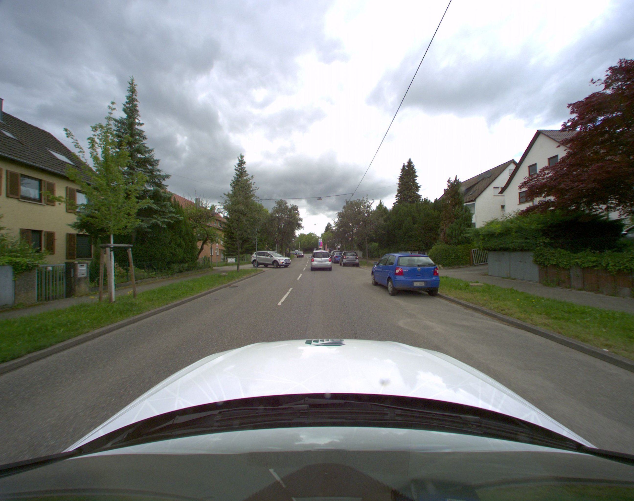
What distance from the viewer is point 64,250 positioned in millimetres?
14299

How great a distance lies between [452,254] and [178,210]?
59.8 feet

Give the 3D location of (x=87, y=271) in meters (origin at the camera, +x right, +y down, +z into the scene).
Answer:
(-8.85, 0.82, 9.00)

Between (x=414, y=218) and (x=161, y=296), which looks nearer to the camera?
(x=161, y=296)

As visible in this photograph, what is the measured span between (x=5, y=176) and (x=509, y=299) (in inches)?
852

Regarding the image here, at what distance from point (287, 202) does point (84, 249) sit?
28291 mm

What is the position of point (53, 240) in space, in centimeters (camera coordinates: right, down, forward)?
(-1538, -47, 1362)

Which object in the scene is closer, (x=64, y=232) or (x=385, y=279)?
(x=385, y=279)

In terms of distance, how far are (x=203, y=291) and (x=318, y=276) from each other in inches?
244

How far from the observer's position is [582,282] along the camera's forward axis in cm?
780

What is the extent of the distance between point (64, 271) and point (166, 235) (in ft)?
18.1

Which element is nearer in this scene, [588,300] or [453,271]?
[588,300]

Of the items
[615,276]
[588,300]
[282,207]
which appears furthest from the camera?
[282,207]

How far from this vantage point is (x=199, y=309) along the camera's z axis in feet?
21.9

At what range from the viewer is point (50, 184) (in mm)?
13521

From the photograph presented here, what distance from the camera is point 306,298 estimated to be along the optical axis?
7574 mm

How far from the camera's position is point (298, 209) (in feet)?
139

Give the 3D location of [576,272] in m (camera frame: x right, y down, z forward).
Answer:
(8.39, 0.77, 7.81)

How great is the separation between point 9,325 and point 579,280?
14998 millimetres

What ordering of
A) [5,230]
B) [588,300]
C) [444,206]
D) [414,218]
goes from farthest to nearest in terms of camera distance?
[414,218] > [444,206] > [5,230] > [588,300]

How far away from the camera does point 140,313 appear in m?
6.12

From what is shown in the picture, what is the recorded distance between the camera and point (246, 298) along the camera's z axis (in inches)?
315

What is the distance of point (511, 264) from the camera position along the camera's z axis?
10549 mm
